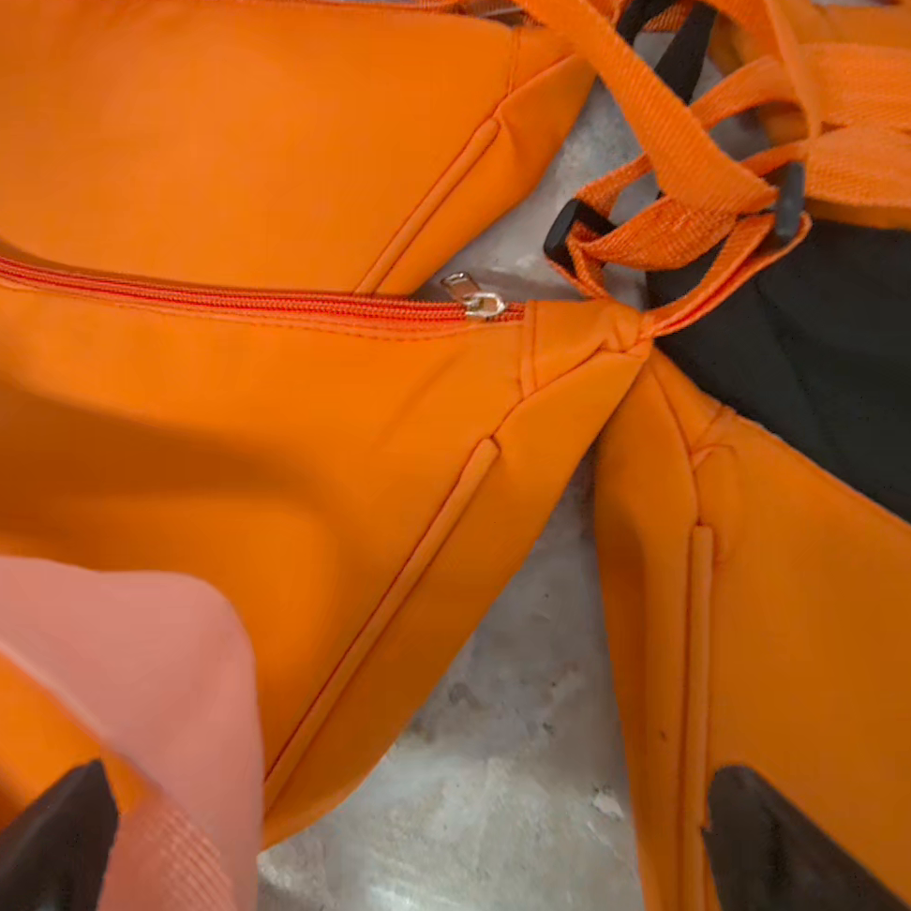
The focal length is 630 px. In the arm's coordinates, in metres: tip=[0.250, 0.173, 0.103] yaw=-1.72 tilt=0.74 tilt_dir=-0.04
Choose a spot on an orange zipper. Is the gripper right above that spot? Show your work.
Orange zipper: at (269, 305)
Going straight down, the gripper lands at: (456, 722)
Gap right in the image ≈ -0.053 m
Gap up in the image ≈ 0.109 m
Image right, in the arm's axes = (cos(yaw), sin(yaw)) = (cos(-1.72), sin(-1.72)) = (-0.149, -0.989)
Image up, in the arm's axes = (-sin(yaw), cos(yaw)) = (0.989, -0.149)
Move = gap right × image right + gap up × image up = -0.053 × (-0.149, -0.989) + 0.109 × (0.989, -0.149) = (0.116, 0.036) m
New position = tip + move = (0.250, 0.173) + (0.116, 0.036) = (0.366, 0.209) m
Distance to move = √(0.116² + 0.036²) = 0.121 m
Lined up (within 0.02 m)? 0.121 ≥ 0.02, so no
